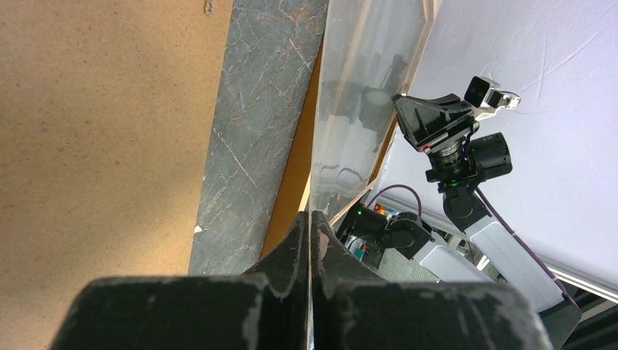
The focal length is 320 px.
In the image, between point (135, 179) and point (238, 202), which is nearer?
point (135, 179)

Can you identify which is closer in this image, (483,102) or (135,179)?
(135,179)

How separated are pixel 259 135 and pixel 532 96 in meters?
0.64

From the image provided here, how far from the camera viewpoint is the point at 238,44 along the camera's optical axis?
5.48 inches

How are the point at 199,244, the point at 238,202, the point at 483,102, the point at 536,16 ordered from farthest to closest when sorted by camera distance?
the point at 536,16 > the point at 483,102 > the point at 238,202 > the point at 199,244

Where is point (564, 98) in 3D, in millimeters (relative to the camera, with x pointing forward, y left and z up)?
(594, -477, 147)

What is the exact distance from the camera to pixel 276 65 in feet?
0.57

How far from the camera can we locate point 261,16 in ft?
0.47

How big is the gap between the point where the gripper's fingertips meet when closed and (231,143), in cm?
5.6

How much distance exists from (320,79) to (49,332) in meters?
0.19

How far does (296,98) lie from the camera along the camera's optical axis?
21.3cm

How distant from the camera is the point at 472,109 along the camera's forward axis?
0.50 m

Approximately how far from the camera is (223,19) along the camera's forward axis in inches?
4.65

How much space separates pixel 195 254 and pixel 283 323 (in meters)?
0.14

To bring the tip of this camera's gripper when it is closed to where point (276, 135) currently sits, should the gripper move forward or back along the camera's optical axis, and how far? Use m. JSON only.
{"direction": "forward", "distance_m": 0.057}

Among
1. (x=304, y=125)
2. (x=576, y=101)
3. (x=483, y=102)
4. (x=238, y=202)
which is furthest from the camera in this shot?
(x=576, y=101)

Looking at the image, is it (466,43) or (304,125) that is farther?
(466,43)

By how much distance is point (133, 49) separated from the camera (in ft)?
0.30

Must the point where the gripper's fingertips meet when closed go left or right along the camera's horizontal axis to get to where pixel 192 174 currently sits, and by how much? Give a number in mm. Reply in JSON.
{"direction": "left", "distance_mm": 51}

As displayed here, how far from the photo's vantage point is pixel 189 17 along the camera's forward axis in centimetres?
10.5

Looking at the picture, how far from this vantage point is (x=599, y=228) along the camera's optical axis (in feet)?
2.29

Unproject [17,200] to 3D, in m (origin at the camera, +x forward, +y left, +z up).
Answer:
(0.079, 0.075, -0.006)

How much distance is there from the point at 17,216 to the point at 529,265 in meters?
0.63

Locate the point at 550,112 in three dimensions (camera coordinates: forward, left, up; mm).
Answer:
(618, -469, 126)

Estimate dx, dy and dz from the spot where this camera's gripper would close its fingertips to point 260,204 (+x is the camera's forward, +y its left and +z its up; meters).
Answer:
(0.077, 0.036, -0.002)

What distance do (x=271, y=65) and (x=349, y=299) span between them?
15.8cm

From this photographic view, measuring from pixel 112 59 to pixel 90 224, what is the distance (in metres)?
0.05
